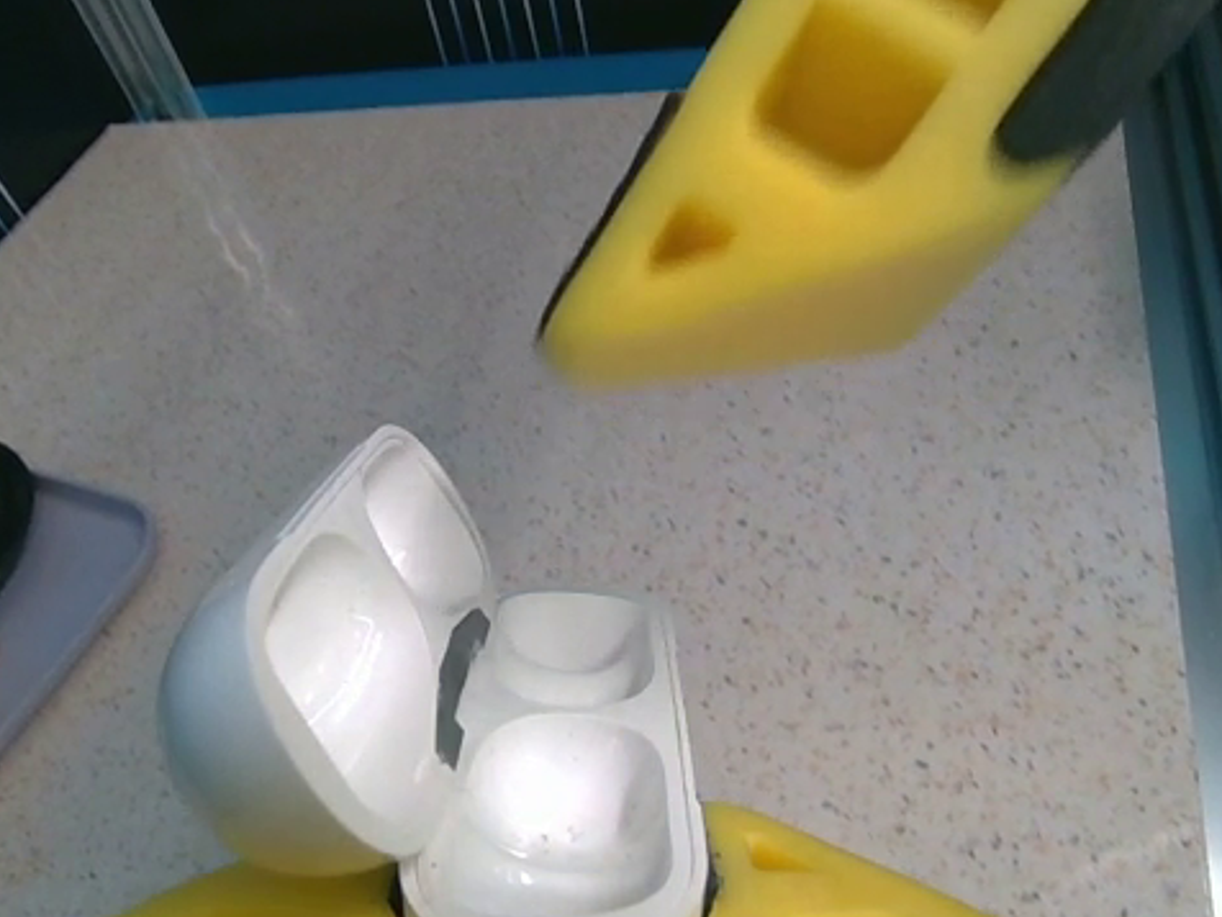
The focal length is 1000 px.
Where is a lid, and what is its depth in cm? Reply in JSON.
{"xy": [317, 671], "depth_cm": 6.6}
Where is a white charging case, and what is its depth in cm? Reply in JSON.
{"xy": [363, 710], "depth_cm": 6.8}
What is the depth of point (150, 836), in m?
0.37
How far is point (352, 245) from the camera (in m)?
0.59
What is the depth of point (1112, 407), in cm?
39.6
